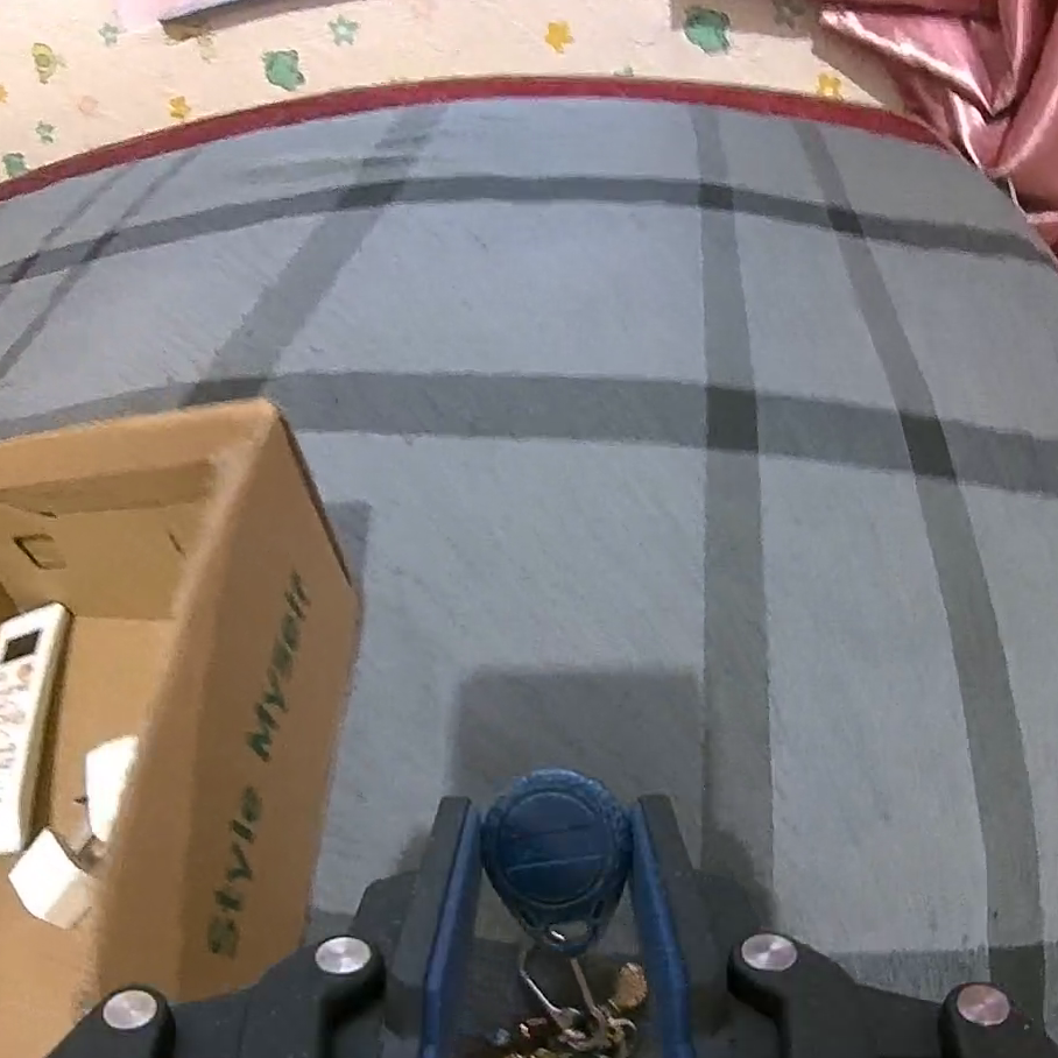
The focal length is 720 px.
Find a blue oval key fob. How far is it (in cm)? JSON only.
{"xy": [557, 832], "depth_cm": 11.6}
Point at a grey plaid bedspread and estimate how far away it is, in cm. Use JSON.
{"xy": [739, 474], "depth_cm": 34.6}
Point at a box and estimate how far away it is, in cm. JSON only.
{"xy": [14, 522], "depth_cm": 25.9}
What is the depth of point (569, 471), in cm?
35.0
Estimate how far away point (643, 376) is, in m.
0.390
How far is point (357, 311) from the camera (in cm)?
44.2
